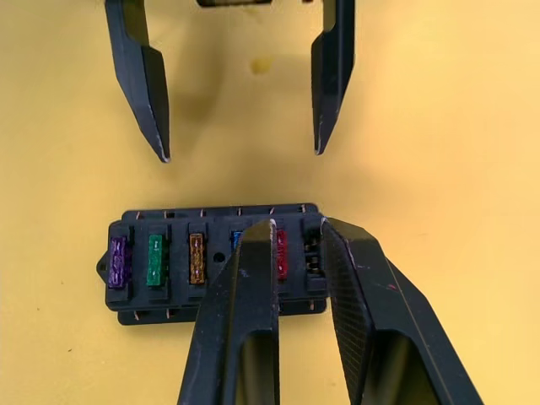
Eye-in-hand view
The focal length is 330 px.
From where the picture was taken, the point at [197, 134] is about 17.0 centimeters away.
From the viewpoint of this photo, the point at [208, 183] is 16.5 centimeters away.
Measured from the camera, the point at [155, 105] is 14.1 centimeters away.
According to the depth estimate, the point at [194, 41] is 18.3 centimeters from the camera.
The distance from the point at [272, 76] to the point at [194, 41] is 4.8 centimeters.
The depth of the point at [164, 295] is 12.5 centimeters.
